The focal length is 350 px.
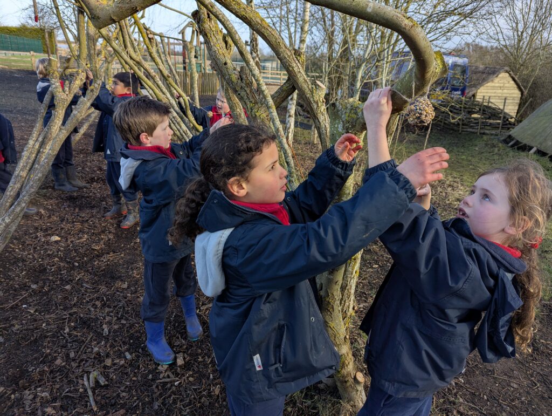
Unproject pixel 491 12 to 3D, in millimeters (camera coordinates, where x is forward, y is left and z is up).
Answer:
(6812, -4164, 3773)

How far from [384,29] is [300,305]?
7169mm

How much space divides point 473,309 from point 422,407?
0.64m

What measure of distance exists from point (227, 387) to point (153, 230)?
111 centimetres

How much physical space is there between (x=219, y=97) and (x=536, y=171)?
3.06 meters

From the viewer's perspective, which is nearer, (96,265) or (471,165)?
(96,265)

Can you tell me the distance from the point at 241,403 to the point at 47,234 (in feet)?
12.1

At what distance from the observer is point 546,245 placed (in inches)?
184

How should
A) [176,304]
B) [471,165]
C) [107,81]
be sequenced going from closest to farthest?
1. [176,304]
2. [107,81]
3. [471,165]

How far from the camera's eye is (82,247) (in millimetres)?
3926

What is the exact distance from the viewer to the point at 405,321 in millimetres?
1402

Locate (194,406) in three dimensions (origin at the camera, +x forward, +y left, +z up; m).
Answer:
(2.21, 0.51, -1.24)

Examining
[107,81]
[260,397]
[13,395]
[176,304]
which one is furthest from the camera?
[107,81]

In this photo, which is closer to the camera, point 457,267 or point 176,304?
point 457,267

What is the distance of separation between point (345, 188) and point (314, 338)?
697 millimetres

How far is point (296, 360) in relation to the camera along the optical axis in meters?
1.34

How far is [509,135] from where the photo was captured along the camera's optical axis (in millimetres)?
11016

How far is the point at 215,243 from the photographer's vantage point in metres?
1.26

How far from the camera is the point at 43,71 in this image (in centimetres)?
491

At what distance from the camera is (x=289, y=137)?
498cm

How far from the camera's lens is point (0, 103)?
1143 cm

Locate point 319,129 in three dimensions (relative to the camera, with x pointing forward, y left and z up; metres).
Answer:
(1.64, -0.20, 0.36)

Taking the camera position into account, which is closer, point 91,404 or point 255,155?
point 255,155
